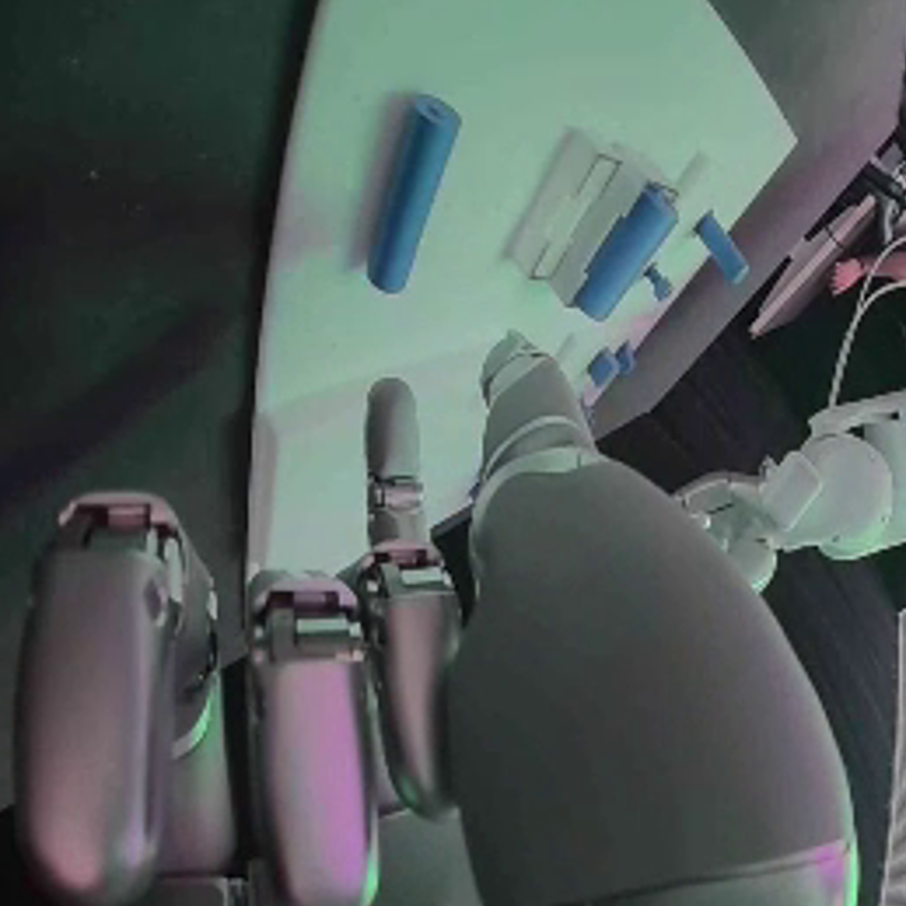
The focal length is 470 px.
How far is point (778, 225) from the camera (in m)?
0.45
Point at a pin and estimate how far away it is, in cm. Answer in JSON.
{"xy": [414, 194], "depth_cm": 11.4}
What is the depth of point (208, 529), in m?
0.20
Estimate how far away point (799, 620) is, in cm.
180.2
